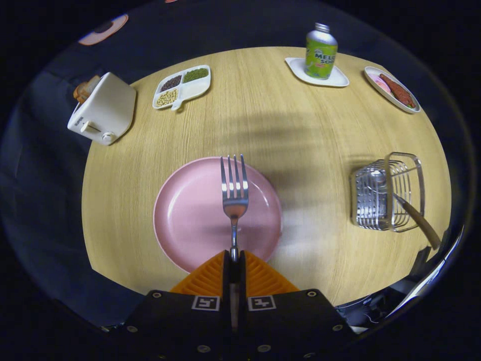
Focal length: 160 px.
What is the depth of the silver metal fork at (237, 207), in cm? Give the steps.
Real size ≈ 2.4 cm
Edge pixels: (223, 208), (247, 207)
Size in the image = √((247 − 223)² + (208 − 207)²) = 24 px
Depth = focal length × real size ÷ size in the image = 160 × 2.4 ÷ 24 = 16.0 cm
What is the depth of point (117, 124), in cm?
29.9
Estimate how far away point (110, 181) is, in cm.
34.0
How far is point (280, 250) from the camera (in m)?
0.228
